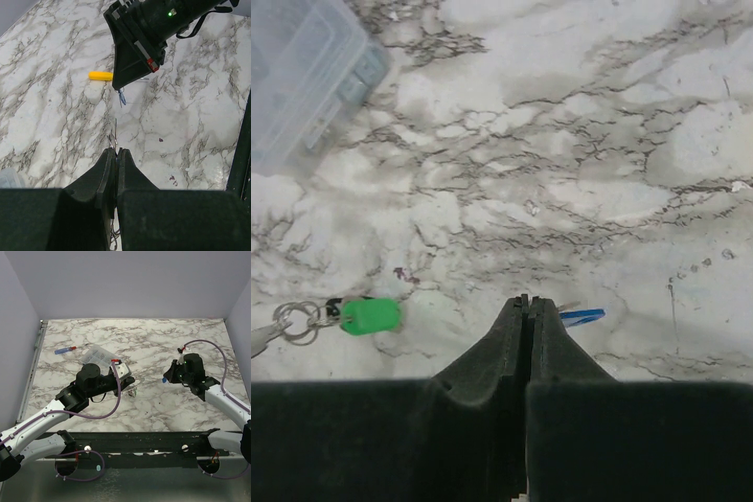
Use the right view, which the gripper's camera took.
### Determine the physical width of the green key at pixel <371, 316>.
A) 1 cm
B) 2 cm
B)

### Estimate the distance between the camera and the green key at pixel <371, 316>.
A) 45 cm
B) 26 cm
C) 15 cm
B)

